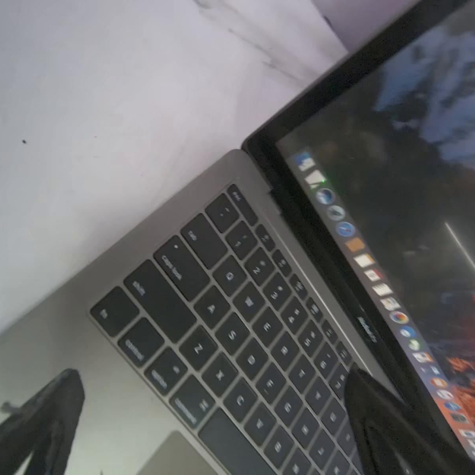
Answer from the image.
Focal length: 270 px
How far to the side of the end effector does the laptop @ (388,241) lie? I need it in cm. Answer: Right: 9.5 cm.
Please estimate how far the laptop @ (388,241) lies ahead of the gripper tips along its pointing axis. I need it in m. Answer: Approx. 0.069 m.
